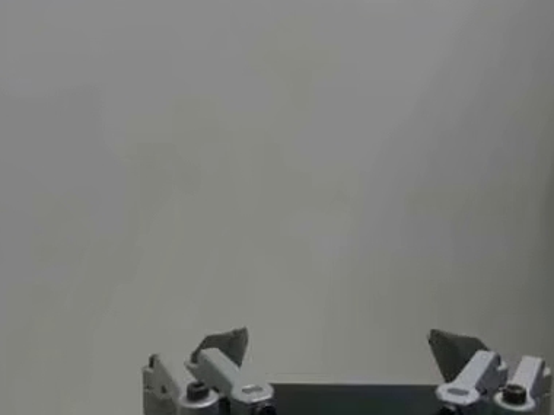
the depth at point x=142, y=120 in cm? Reply in plain English.
=> Maybe 70.4 centimeters.
Need depth of point x=365, y=131 from the camera. In cm, please. Reply in plain English.
=> Somewhere near 69.3 centimeters.
How far is point x=142, y=120 to point x=365, y=131 in cm? Reply in plain English.
=> Looks like 32.0 centimeters.
Does point x=130, y=134 fall at a range of less than 110 centimeters from the camera? (Y/N)
=> Y.
What's the camera's distance to point x=92, y=252 in cm? Reply in plain English.
=> Close to 67.4 centimeters.
